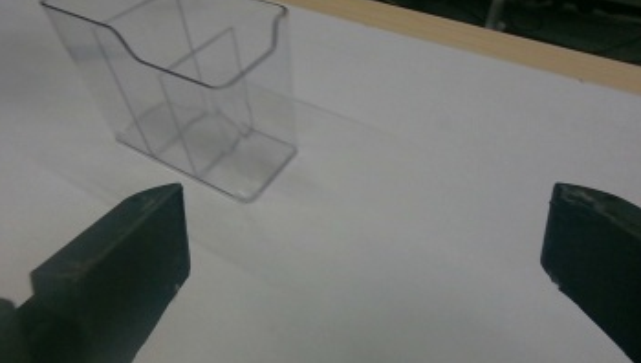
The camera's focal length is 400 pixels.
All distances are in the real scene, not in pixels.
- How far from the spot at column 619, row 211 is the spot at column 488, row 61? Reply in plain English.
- roughly 31.0 centimeters
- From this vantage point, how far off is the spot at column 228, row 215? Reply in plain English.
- The depth is 24.5 centimeters.
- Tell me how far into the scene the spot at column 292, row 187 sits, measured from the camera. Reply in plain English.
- I'd say 25.8 centimeters.
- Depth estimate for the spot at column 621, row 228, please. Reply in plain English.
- Its depth is about 7.0 centimeters.
